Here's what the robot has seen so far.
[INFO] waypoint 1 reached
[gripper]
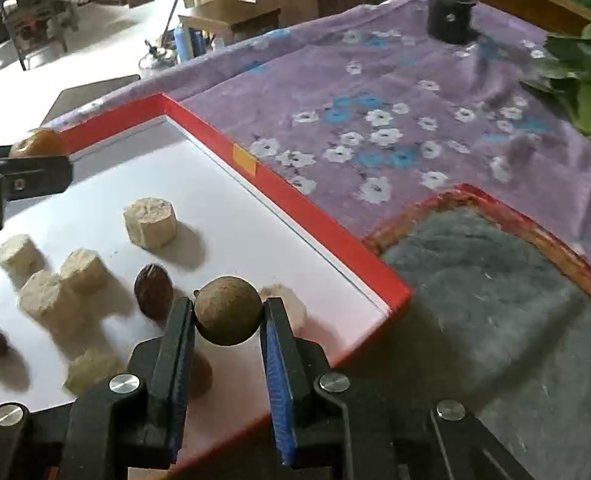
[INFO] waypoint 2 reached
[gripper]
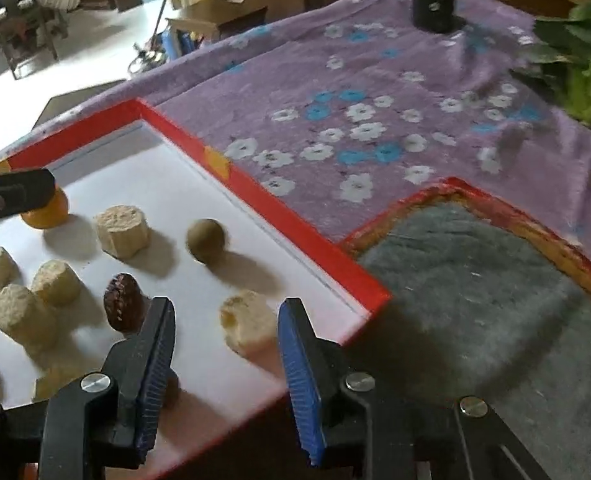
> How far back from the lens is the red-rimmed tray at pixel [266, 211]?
20.4 centimetres
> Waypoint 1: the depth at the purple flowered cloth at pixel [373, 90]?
33.6 centimetres
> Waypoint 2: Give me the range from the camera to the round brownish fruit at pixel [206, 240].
18.6 centimetres
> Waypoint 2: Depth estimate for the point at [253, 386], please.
15.4 centimetres
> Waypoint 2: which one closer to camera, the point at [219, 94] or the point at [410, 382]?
the point at [410, 382]
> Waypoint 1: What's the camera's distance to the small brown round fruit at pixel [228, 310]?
10.8 centimetres
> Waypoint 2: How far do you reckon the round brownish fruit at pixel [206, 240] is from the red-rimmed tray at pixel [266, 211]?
3.7 centimetres
